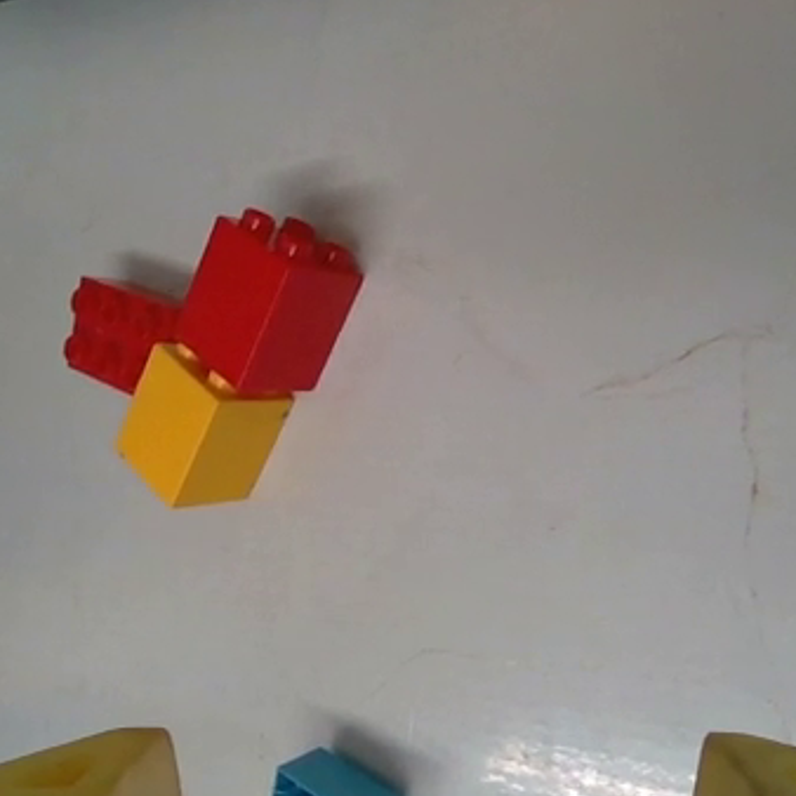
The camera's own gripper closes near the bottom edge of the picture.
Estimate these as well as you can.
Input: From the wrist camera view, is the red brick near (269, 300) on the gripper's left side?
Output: Yes.
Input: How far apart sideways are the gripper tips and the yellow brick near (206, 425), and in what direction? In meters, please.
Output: About 0.064 m left.
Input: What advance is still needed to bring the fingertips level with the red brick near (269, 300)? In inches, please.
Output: Estimated 6.5 in.
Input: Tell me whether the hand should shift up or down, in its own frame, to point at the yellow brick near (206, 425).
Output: You'd move down.
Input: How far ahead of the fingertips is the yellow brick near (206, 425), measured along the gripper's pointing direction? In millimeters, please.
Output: Something like 165 mm.
